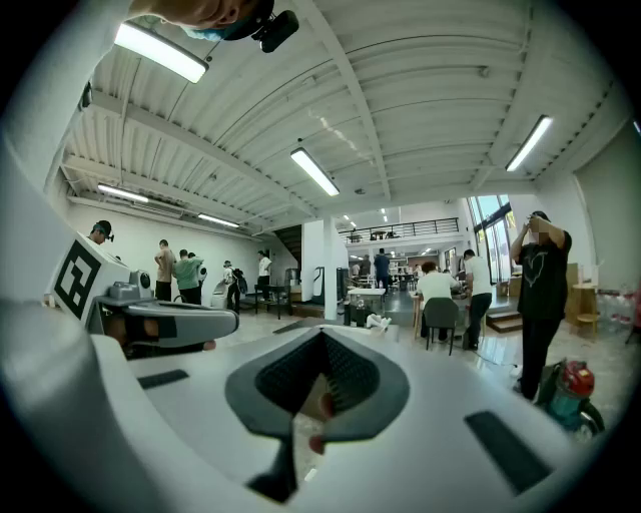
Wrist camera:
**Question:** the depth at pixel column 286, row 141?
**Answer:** around 1.67 metres

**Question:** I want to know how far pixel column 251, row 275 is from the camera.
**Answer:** around 5.22 metres

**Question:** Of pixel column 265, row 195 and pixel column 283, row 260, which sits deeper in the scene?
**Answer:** pixel column 283, row 260

